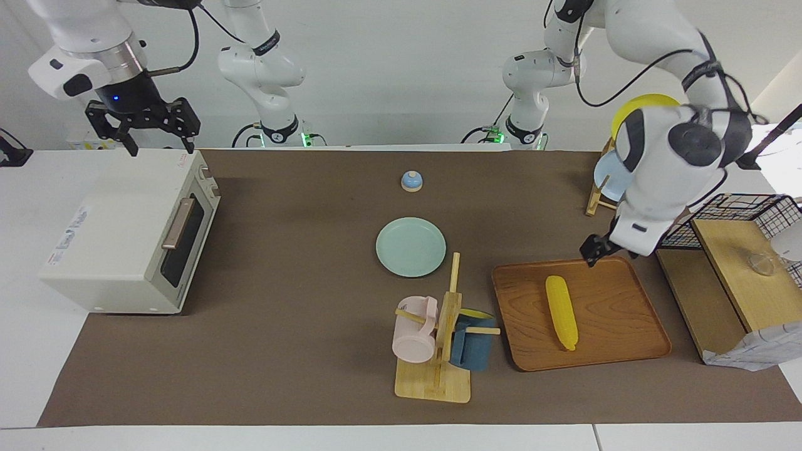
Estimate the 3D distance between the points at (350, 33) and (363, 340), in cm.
124.2
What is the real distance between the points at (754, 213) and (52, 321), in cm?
166.2
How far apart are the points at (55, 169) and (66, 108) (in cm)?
84.6
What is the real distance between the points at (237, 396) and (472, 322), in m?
0.521
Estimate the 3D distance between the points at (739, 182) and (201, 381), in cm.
160.8
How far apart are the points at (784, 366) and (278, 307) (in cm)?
116.2
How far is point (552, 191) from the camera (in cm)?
114.8
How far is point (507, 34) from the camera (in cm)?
158.7
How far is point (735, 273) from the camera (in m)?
0.824
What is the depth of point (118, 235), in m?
0.795
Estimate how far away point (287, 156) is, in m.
1.224
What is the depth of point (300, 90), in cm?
176.4
